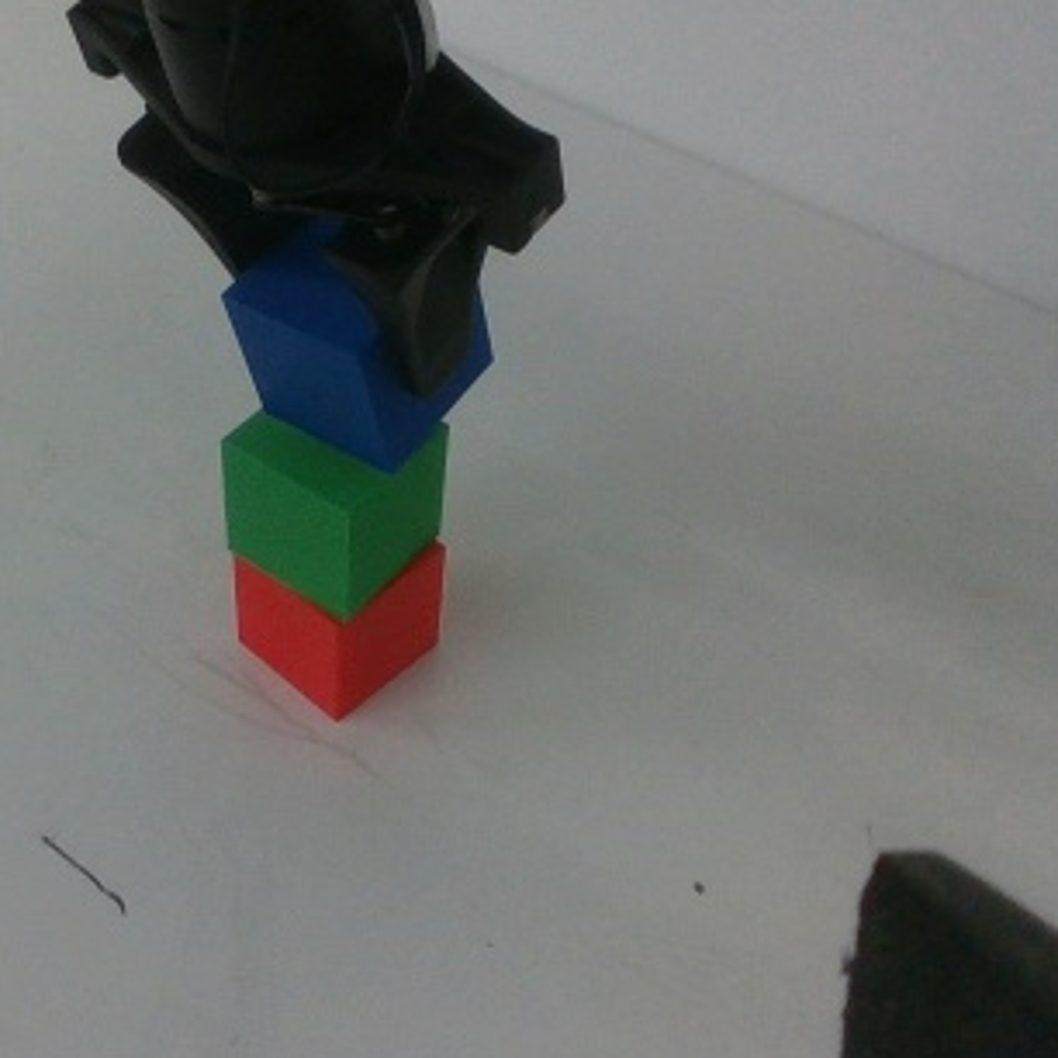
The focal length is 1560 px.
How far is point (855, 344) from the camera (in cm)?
64.8
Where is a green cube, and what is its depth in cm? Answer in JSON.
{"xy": [326, 520], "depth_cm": 45.4}
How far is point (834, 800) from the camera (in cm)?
50.8
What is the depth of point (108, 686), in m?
0.53
